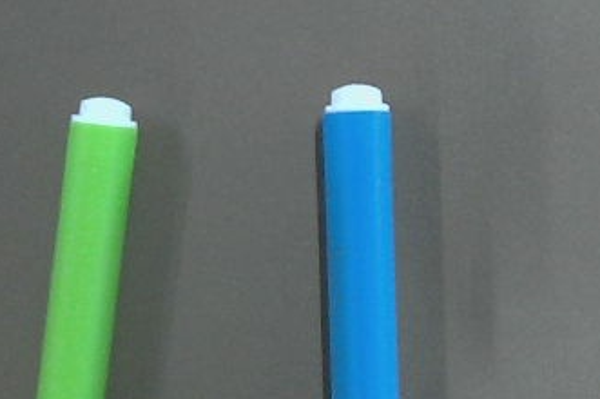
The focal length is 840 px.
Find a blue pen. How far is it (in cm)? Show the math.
Location: (358, 122)
Endpoints: (328, 318), (395, 316)
Size in pixels = √((395 - 328)² + (318 - 316)²) = 67 px
Physical size ≈ 1.5 cm
Depth = focal length · physical size / size in pixels = 840 · 1.5 / 67 = 18.8 cm
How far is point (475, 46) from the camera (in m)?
0.206
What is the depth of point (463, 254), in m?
0.203
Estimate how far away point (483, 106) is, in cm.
20.5
